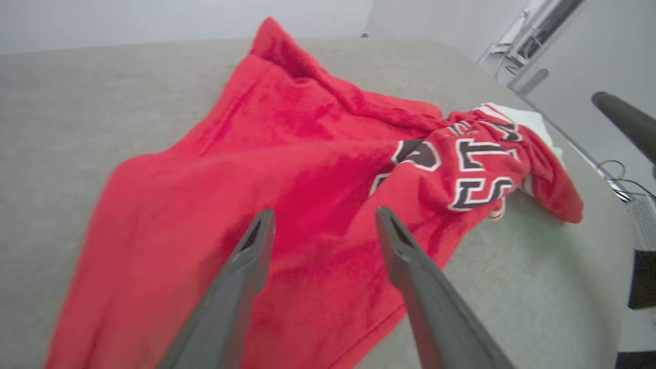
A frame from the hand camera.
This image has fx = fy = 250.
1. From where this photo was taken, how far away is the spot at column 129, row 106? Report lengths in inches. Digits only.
7.6
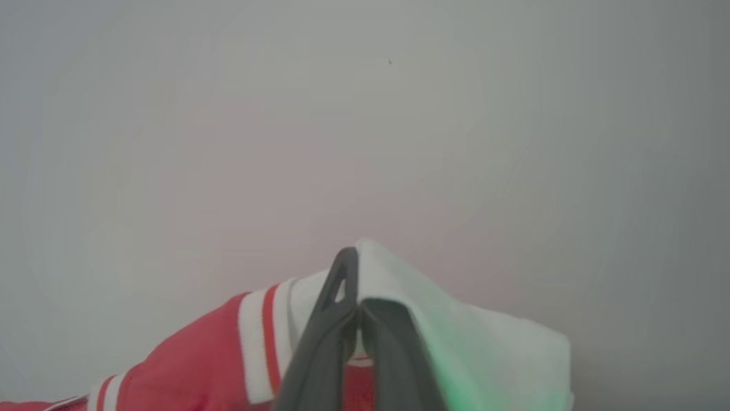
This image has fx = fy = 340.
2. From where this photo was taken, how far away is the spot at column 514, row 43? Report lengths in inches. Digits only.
8.9
